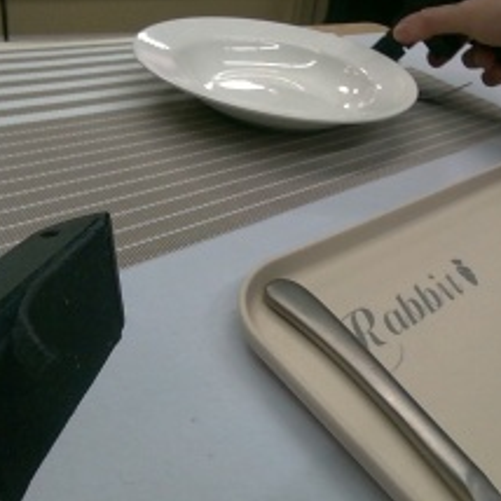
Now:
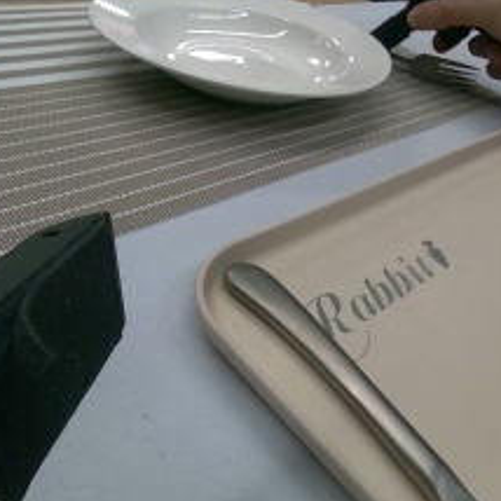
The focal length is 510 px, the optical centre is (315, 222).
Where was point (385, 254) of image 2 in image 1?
[415, 271]
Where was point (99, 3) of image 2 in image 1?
[142, 38]
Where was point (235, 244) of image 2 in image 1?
[273, 262]
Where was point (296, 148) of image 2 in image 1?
[327, 172]
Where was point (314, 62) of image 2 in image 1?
[343, 90]
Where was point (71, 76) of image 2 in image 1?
[115, 106]
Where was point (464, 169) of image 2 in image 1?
[490, 191]
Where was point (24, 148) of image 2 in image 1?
[76, 173]
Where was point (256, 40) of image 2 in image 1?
[288, 71]
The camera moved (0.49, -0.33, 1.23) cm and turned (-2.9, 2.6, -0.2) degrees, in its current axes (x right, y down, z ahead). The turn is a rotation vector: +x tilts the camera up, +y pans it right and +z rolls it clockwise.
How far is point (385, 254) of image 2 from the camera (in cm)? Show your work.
Match in image 1: (415, 271)
Lens distortion: small
Corrected for the turn = (415, 271) rotated by (2.9, -2.6, 0.2) degrees = (391, 245)
Parallax in y = 245 - 254 = -9 px, too small to triangulate
Depth by eye ≈ 24.5 cm
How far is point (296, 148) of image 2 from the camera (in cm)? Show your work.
Match in image 1: (327, 172)
Lens distortion: small
Corrected for the turn = (327, 172) rotated by (2.9, -2.6, 0.2) degrees = (304, 146)
Parallax in x = 304 - 296 = 8 px, too small to triangulate
Depth by eye ≈ 31.5 cm
